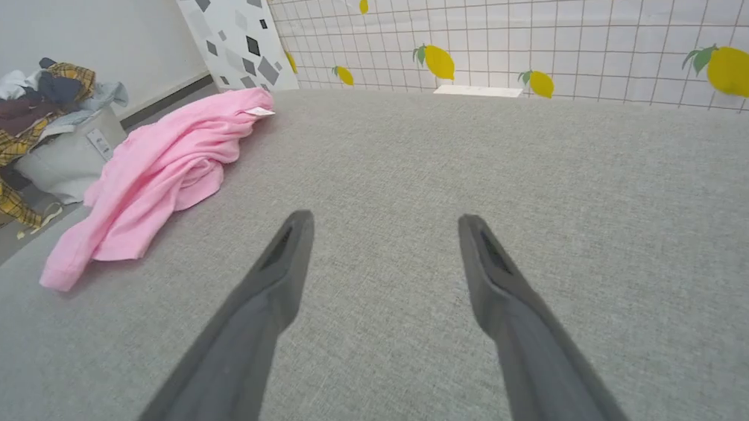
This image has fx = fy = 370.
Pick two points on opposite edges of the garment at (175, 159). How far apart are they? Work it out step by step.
Actual size ≈ 27.9 cm
Endpoints: (41, 277), (258, 88)
Size in the image = √((258 - 41)² + (277 - 88)²) = 288 px
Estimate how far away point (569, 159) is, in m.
0.268
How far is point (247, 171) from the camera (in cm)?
37.2
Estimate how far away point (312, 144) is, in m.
0.383
